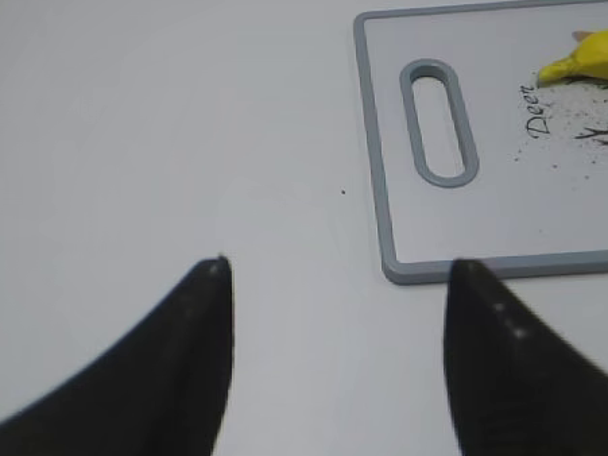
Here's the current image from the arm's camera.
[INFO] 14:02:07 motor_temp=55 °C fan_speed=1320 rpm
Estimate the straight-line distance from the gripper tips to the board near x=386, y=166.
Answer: Around 0.304 m, I'd say.
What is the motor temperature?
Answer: 55 °C
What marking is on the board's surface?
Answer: Black handwriting and scribbles
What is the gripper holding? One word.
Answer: Nothing
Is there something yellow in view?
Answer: Yes, there is a yellow object at the top right.
